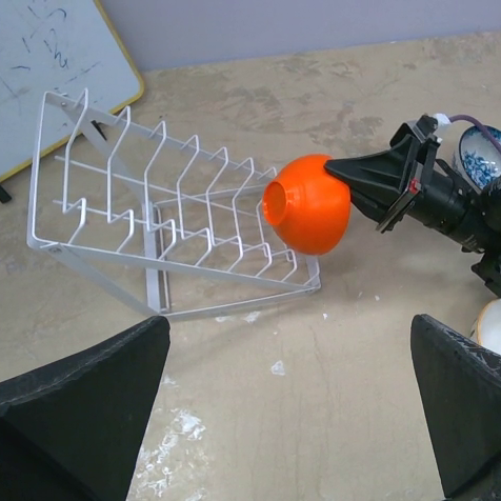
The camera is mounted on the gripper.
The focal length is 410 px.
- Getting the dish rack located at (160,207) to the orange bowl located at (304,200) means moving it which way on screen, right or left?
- right
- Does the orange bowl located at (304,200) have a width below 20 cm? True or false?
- true
